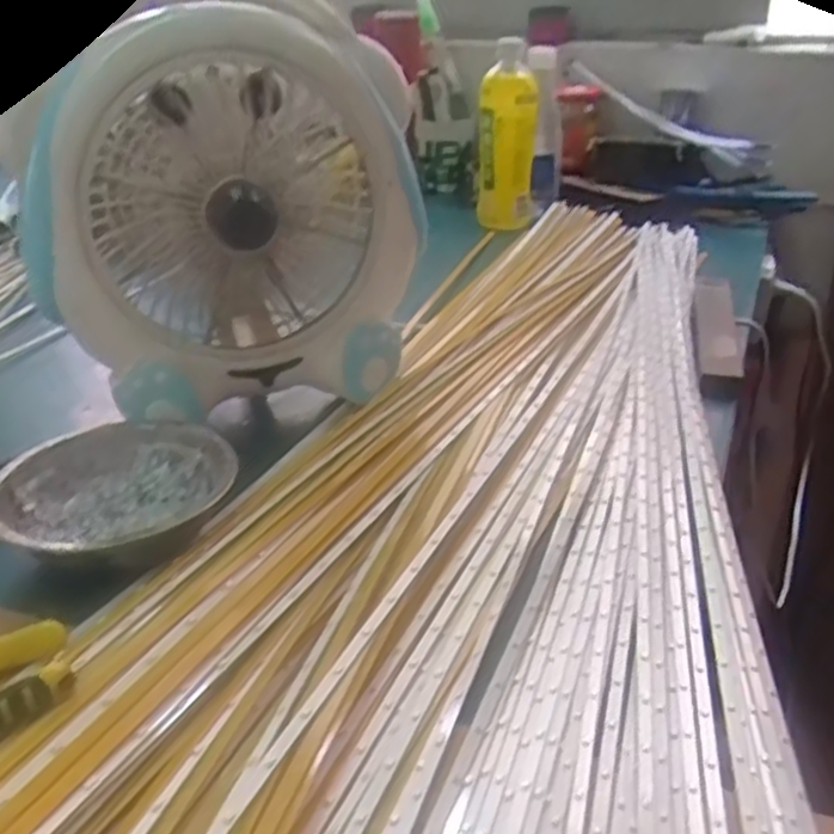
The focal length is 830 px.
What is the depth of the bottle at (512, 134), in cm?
94.9
